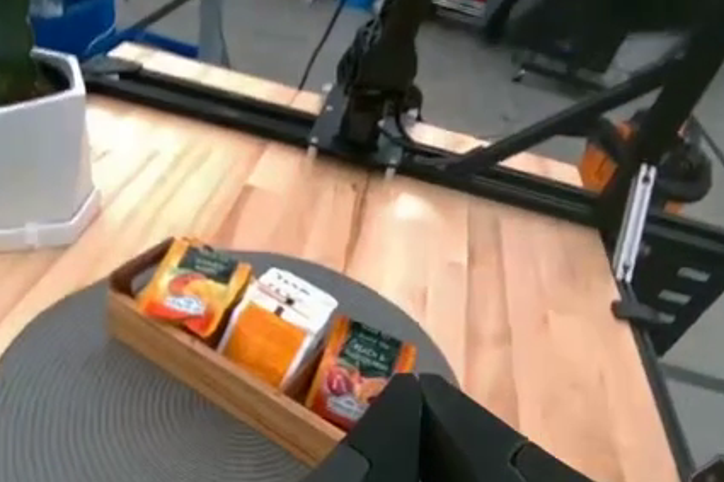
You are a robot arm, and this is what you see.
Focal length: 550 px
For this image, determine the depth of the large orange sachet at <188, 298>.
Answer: about 0.421 m
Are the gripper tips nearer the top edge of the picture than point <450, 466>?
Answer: yes
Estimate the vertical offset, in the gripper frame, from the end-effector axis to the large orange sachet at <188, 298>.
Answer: down 0.083 m
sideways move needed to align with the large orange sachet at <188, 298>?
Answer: left 0.149 m
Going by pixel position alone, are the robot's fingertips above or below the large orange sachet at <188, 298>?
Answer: below
